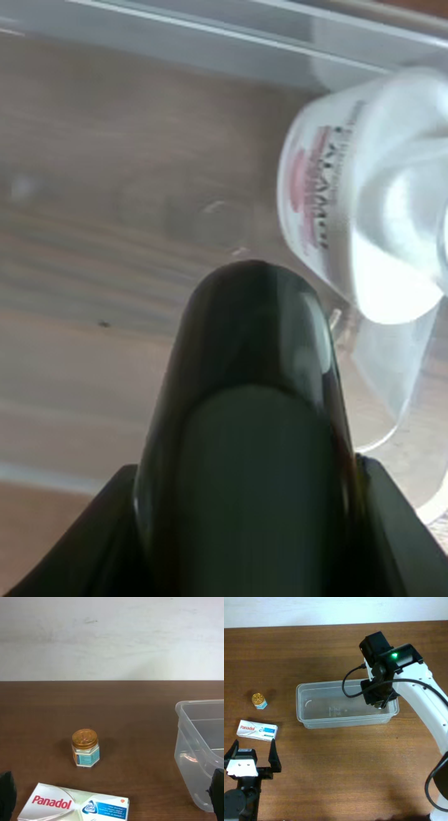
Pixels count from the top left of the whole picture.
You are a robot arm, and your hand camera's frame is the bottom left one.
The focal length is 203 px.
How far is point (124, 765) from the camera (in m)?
0.329
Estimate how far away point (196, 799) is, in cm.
27.1
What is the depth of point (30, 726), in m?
0.418
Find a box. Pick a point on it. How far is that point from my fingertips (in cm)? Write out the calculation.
Where the fingertips would meet: at (113, 781), depth ≈ 9.5 cm
Box: at (73, 805), depth ≈ 23.6 cm
Forward = object depth − fingertip depth = 23.6 − 9.5 = 14.1 cm
Right of the fingertips ≈ -4.8 cm
Down from the fingertips ≈ 7.9 cm
Distance = √(forward² + right² + down²) = √(14.1² + (-4.8)² + 7.9²) = 16.9 cm
